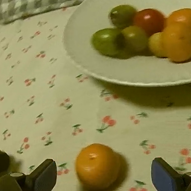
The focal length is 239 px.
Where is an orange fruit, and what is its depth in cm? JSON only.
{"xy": [98, 166], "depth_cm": 16.7}
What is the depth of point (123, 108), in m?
0.216
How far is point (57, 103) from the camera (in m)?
0.243
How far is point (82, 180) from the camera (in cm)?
17.2
